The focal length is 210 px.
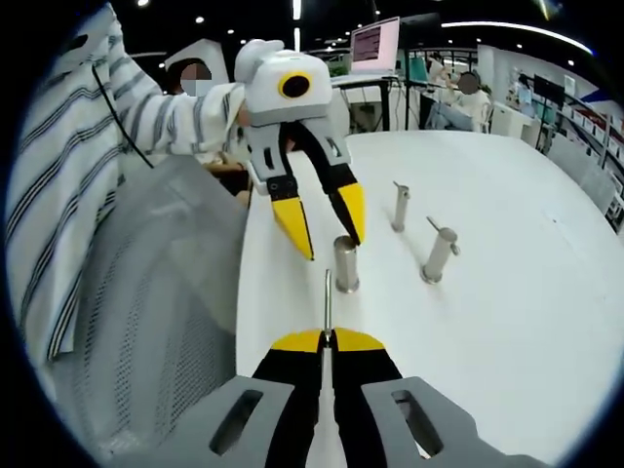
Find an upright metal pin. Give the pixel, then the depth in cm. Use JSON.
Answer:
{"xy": [346, 263], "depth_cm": 17.7}

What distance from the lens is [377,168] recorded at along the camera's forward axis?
1.270ft

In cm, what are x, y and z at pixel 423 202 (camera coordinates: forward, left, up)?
(29.6, -16.0, 5.7)

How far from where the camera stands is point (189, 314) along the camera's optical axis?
0.607 ft

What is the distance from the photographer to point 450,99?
143.6 centimetres

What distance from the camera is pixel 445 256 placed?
17.0 centimetres

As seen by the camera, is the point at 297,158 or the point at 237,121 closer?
the point at 237,121

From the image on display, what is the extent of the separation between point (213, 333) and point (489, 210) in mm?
448

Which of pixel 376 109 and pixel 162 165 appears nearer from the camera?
pixel 162 165

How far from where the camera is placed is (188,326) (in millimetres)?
177

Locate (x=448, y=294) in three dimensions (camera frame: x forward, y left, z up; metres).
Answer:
(0.186, -0.135, -0.060)

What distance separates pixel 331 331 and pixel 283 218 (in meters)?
0.08

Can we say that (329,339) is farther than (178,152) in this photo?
No

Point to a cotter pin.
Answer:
(329,296)

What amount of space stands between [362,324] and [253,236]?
0.638 ft

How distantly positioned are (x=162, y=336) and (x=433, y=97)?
7.793ft

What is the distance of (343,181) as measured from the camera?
0.16m

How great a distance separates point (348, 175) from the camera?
0.545 ft

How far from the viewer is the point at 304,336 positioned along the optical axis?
0.10 meters
